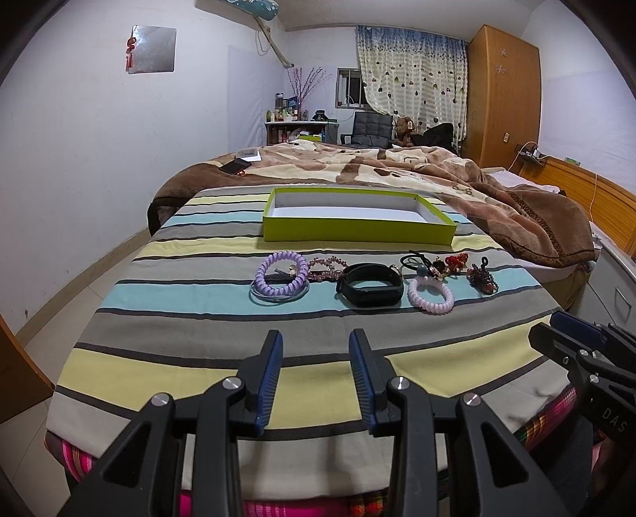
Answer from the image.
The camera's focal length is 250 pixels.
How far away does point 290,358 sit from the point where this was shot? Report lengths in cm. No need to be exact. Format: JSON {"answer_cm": 16}
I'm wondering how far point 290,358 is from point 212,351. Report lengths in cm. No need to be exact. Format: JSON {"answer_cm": 6}
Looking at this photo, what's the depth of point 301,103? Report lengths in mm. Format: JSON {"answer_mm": 2448}
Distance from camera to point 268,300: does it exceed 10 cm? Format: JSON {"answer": true}
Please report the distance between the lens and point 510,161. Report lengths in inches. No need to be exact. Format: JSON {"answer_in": 55}
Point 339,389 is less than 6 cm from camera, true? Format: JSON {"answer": false}
